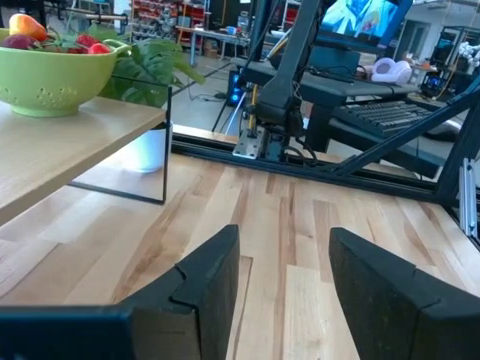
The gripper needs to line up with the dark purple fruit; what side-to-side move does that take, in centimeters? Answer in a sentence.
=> The lateral move that lines the hand up with the dark purple fruit is 25.8 cm left.
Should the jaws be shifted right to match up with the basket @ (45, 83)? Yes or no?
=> No
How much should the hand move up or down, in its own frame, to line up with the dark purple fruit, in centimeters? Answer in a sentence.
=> The up/down move of the end effector in its own frame that lines it up with the dark purple fruit is 8.0 cm up.
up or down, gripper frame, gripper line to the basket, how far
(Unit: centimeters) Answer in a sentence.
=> In the wrist view, the vertical jog that puts the tool tip in line with the basket is 4.1 cm up.
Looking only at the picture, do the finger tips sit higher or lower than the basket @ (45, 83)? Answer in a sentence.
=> The finger tips are lower in the picture.
